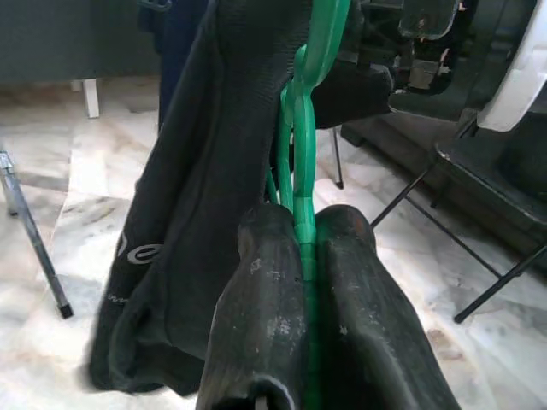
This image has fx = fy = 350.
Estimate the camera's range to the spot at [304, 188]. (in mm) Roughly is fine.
roughly 95 millimeters
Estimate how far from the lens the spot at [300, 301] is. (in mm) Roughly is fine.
roughly 61 millimeters
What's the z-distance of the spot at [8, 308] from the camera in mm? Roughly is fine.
roughly 783 millimeters
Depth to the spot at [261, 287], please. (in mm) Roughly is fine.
roughly 60 millimeters
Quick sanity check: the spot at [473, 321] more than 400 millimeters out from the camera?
yep
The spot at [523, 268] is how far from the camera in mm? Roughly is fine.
roughly 953 millimeters
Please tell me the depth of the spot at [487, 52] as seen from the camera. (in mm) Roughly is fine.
roughly 108 millimeters
